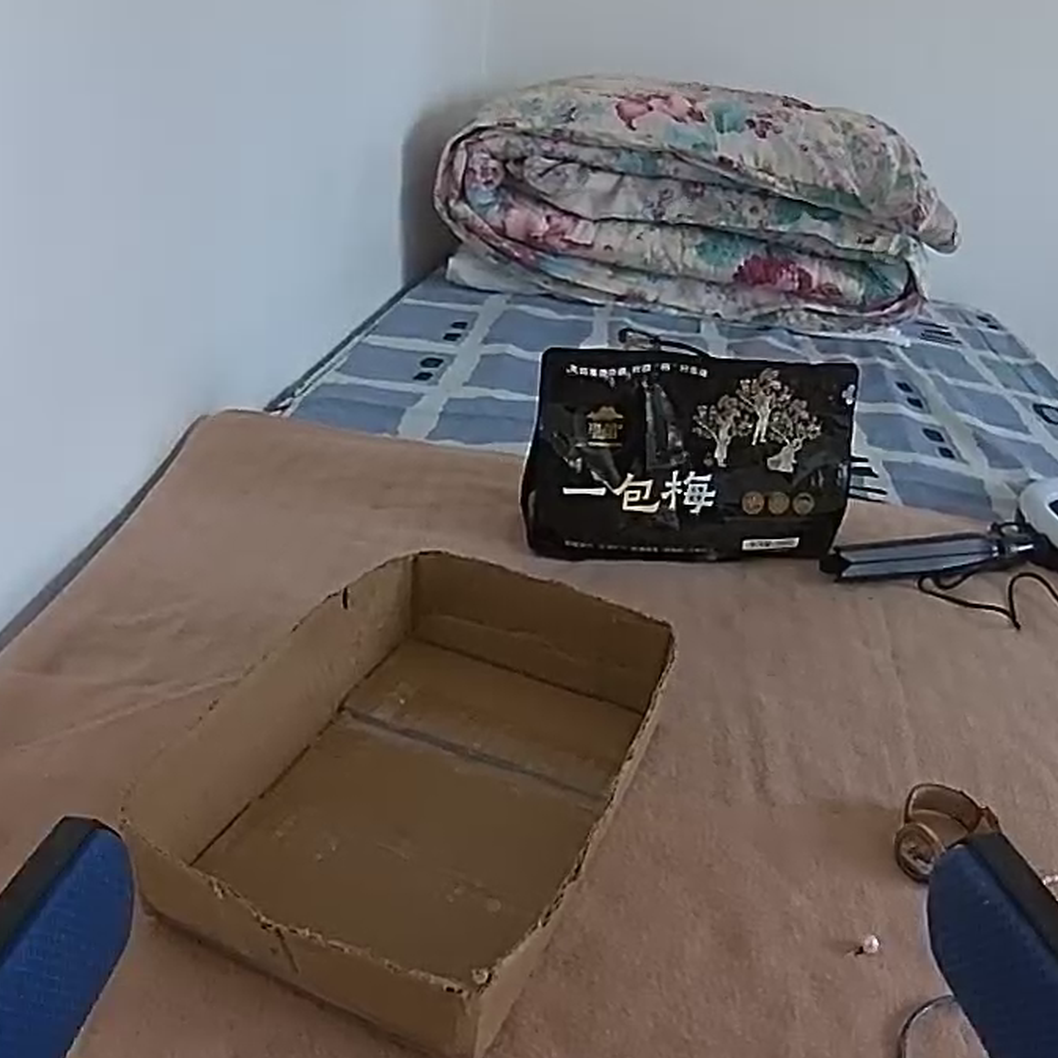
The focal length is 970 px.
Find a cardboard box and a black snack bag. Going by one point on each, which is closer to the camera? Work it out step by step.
Cardboard box: pixel (381, 818), depth ≈ 44.5 cm
Black snack bag: pixel (661, 456), depth ≈ 67.0 cm
Compare the depths: 44.5 < 67.0
Answer: cardboard box
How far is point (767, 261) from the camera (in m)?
1.304
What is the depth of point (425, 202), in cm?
139.8
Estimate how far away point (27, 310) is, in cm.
52.9
